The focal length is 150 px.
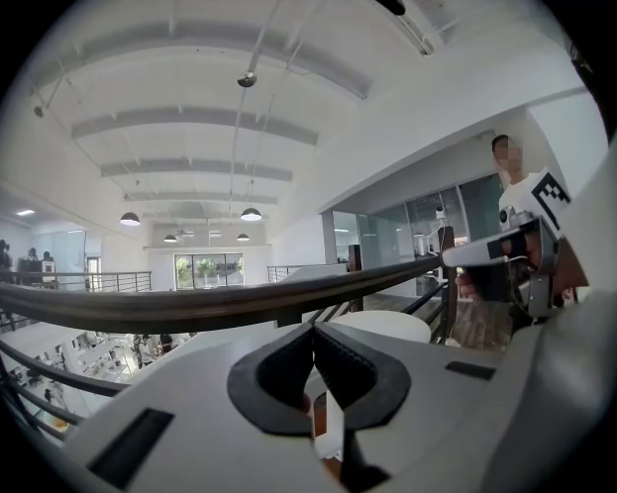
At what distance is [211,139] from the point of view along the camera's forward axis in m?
2.619

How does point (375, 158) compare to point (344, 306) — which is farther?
point (344, 306)

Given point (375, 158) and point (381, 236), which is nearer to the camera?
point (375, 158)

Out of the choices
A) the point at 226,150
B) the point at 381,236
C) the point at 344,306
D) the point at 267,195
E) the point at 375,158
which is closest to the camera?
the point at 375,158

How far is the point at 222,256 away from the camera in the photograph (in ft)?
18.510

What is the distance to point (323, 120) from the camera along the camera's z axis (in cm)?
258.1

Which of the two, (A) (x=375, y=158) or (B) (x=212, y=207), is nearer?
(A) (x=375, y=158)

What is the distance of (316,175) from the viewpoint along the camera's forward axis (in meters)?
3.296

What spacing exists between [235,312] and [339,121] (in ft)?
11.606

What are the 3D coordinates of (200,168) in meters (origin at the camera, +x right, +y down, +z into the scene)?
(-2.932, -2.117, 3.286)

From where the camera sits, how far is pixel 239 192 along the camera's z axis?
195.70 inches

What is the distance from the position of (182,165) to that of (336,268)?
4.651 metres

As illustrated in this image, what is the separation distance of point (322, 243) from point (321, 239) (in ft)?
0.357

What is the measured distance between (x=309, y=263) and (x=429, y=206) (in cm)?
346.0

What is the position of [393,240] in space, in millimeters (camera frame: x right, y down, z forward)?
(2452, -187, 3966)

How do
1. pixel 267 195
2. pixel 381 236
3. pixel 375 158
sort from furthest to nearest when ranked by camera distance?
pixel 267 195 → pixel 381 236 → pixel 375 158

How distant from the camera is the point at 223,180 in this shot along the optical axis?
4170mm

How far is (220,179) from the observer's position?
4083 mm

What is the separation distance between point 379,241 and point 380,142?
3209 mm

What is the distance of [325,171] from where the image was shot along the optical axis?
2970 mm

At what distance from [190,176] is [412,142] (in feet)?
17.598

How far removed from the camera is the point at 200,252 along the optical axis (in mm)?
5335

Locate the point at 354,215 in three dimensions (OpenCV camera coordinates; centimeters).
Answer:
(143.1, -98.3, 453.4)
